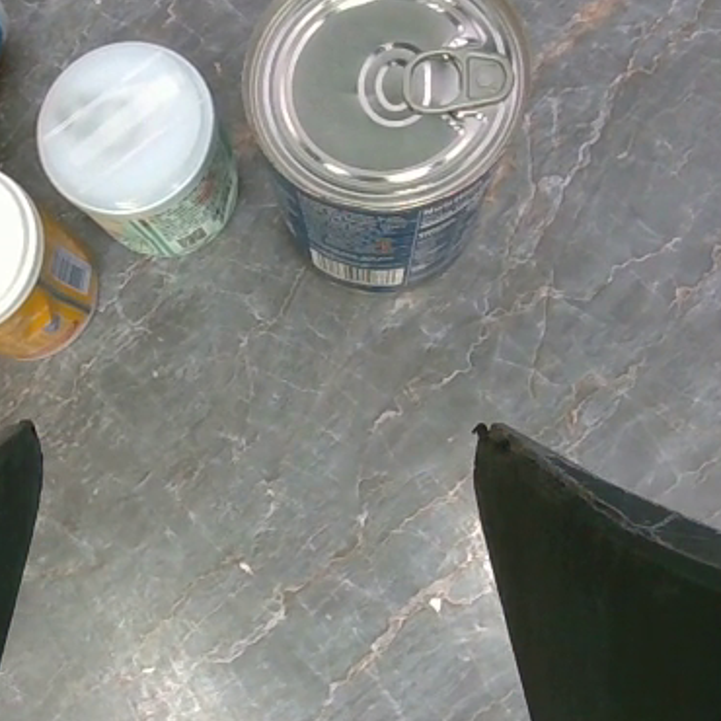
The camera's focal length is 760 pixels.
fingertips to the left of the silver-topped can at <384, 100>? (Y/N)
Y
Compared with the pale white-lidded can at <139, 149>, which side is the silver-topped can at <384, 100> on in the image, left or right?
right
